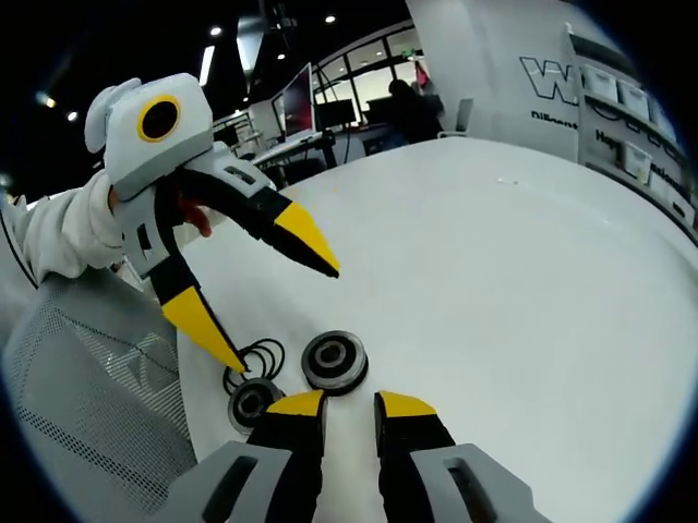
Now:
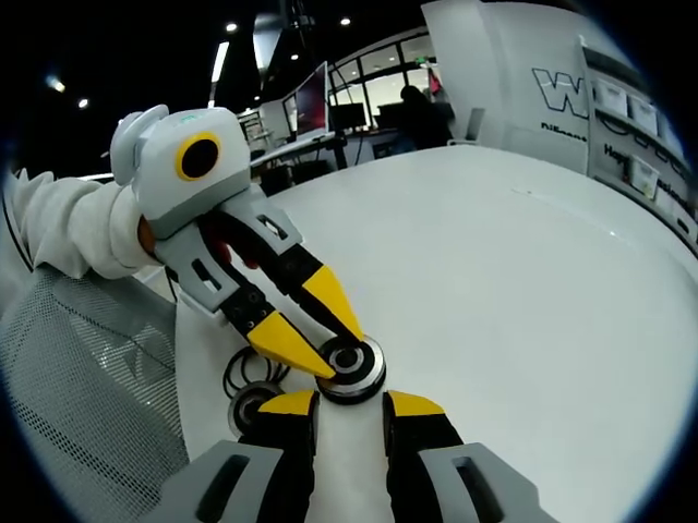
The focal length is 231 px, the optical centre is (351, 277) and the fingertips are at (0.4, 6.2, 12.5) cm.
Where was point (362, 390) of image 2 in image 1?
[344, 382]
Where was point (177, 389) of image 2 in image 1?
[182, 394]
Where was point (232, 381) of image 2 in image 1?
[231, 380]
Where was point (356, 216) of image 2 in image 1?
[344, 215]
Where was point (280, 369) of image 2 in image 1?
[274, 367]
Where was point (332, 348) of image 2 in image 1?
[317, 345]
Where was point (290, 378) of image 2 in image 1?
[282, 373]
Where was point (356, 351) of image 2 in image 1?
[339, 347]
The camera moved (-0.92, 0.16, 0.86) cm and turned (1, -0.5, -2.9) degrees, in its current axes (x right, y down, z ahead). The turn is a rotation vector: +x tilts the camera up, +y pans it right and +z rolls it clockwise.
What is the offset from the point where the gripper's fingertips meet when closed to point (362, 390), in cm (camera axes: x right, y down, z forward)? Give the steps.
Same point in image 1: (344, 382)
Lens distortion: too large to triangulate
Estimated depth: about 11.6 cm
Right of the camera: about 0.6 cm
Down from the camera: about 6.2 cm
Offset = (right, down, depth) - fingertips = (0.6, 6.2, 11.6) - (0.4, 6.2, 12.5) = (0.2, 0.0, -0.9) cm
Between the fingers? yes
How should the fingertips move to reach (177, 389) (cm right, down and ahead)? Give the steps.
Same point in image 1: (182, 394)
Lens distortion: too large to triangulate
Estimated depth: about 13.9 cm
Right of the camera: about -15.0 cm
Down from the camera: about 9.6 cm
Offset = (right, down, depth) - fingertips = (-15.0, 9.6, 13.9) - (0.4, 6.2, 12.5) = (-15.4, 3.4, 1.4) cm
Between the fingers? no
